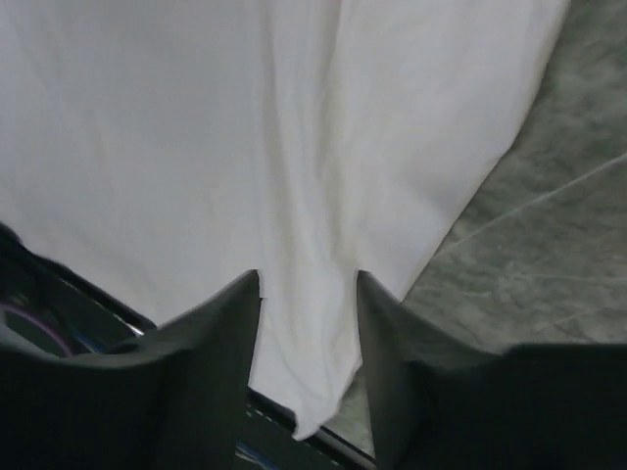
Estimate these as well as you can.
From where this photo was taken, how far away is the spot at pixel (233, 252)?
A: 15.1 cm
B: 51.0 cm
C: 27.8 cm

C

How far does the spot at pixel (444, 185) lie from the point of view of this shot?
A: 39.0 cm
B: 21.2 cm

B

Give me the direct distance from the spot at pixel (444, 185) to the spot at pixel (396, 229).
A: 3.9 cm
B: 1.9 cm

A

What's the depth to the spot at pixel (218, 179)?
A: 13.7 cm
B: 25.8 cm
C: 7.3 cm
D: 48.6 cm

B

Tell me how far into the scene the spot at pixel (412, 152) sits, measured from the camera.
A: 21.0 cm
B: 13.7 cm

A

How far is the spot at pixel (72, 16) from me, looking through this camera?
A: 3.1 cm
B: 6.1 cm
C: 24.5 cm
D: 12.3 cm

C

